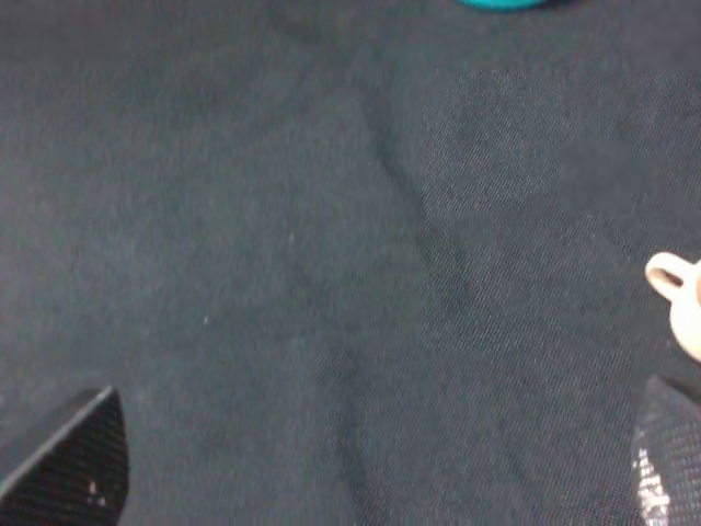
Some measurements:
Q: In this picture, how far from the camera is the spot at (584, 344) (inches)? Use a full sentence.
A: The spot at (584, 344) has a depth from the camera of 14.5 inches.
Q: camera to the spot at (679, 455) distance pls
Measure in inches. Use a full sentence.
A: From the viewpoint of this photo, the spot at (679, 455) is 3.8 inches away.
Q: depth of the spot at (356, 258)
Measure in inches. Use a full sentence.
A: The distance between the lens and the spot at (356, 258) is 16.3 inches.
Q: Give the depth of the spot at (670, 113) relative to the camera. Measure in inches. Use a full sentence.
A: The spot at (670, 113) sits 17.0 inches from the camera.
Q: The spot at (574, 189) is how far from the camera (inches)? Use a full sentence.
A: In this image, the depth of the spot at (574, 189) is roughly 16.3 inches.
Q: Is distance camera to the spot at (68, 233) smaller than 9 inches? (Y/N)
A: N
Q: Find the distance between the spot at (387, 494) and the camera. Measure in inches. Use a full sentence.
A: The distance from the camera to the spot at (387, 494) is 13.6 inches.
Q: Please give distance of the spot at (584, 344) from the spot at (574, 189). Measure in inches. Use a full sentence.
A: The spot at (584, 344) and the spot at (574, 189) are 4.0 inches apart.
